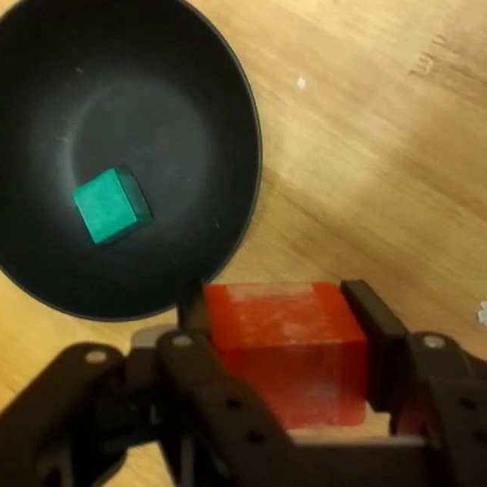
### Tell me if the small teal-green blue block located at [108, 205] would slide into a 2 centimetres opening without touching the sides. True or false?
False

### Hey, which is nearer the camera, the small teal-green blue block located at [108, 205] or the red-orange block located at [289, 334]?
The red-orange block

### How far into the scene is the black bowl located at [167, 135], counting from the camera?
33.6 centimetres

